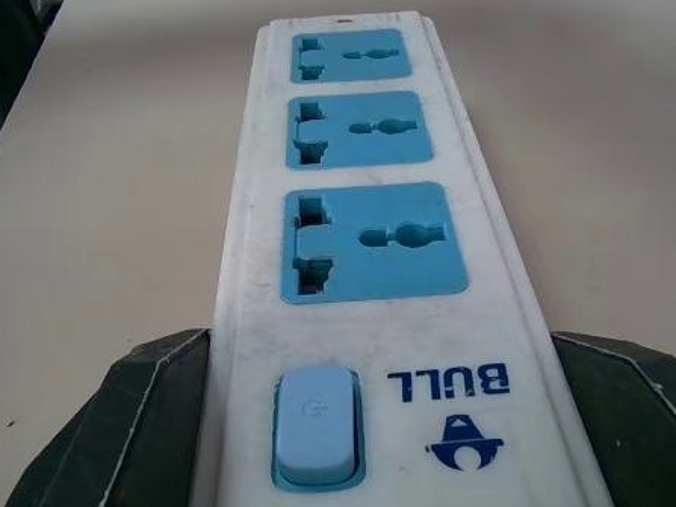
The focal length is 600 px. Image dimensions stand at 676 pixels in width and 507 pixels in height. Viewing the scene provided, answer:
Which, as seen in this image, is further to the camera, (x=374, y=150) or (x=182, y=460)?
(x=374, y=150)

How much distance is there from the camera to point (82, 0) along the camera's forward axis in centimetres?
31.2

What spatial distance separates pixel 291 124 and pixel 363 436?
8.6 centimetres

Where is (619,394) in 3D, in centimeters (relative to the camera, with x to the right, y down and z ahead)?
(3.6, 1.8, 7.5)

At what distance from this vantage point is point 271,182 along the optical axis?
0.127 meters

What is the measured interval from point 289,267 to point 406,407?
36 mm

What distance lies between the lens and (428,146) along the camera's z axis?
5.25 inches

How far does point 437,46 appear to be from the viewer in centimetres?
17.2

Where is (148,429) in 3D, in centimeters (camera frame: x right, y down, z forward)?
(-2.1, 2.0, 6.6)

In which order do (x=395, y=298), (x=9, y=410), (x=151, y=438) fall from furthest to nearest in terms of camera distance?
1. (x=9, y=410)
2. (x=395, y=298)
3. (x=151, y=438)

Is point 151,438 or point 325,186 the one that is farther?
point 325,186

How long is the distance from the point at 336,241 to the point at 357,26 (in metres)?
0.097

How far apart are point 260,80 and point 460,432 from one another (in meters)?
0.115

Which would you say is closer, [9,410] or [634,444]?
[634,444]

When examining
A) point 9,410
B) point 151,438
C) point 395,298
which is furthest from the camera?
point 9,410

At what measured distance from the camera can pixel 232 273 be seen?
0.107 m

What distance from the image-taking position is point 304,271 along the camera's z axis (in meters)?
0.107

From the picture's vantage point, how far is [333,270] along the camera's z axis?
0.104 meters

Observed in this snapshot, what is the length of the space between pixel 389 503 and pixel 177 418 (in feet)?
0.094

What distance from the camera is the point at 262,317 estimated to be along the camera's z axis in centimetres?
9.7

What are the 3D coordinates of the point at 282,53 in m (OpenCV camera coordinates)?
(-0.016, -0.056, 0.172)

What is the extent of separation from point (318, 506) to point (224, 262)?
0.052 meters

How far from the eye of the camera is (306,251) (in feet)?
0.354
